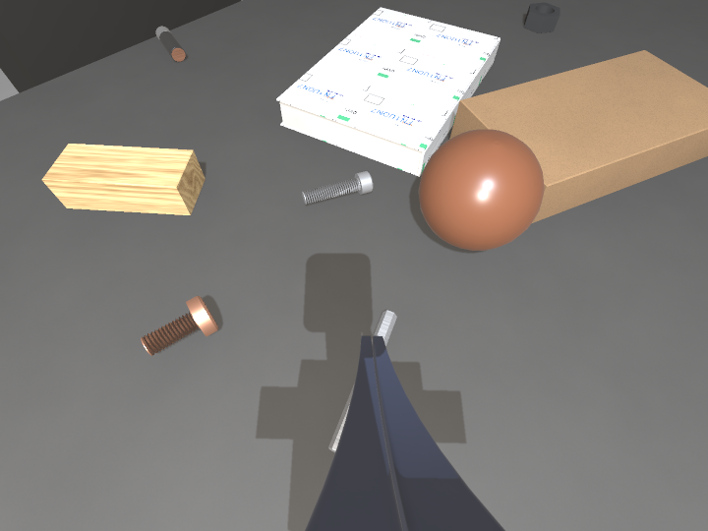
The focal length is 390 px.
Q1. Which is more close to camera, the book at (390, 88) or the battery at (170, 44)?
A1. book

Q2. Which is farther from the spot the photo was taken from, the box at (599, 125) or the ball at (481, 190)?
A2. box

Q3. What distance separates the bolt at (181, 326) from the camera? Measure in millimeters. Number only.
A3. 210

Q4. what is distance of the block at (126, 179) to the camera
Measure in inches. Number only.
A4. 10.0

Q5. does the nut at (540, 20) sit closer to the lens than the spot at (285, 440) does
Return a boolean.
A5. False

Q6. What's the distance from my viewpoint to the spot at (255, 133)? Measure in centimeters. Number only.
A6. 32.6

